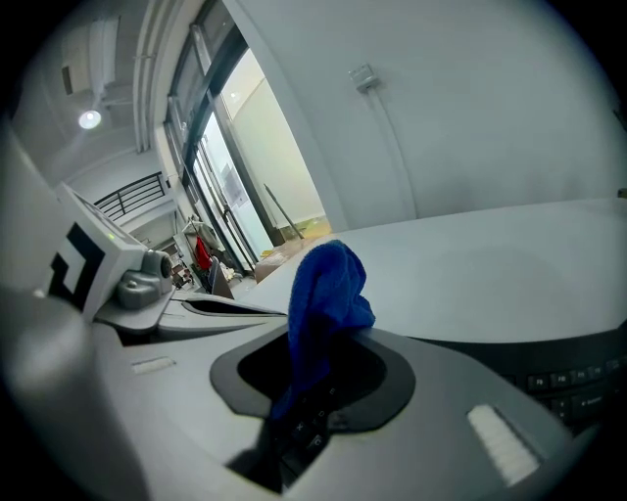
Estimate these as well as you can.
Between the cloth at (323, 293) and the point at (354, 178), the one more in the foreground is the cloth at (323, 293).
The depth of the point at (390, 232) is 15 in.
From where the picture was taken, the point at (439, 255) is about 8 in away.
Between the point at (406, 313) and the point at (354, 128), the one more in the foreground is the point at (406, 313).
The z-distance from the camera to the point at (268, 183) is 51 in.
From the viewpoint of this photo, the point at (336, 174) is 23 in away.
In the real scene, the cloth at (323, 293) and the point at (336, 174) are separated by 24 in, point to point.
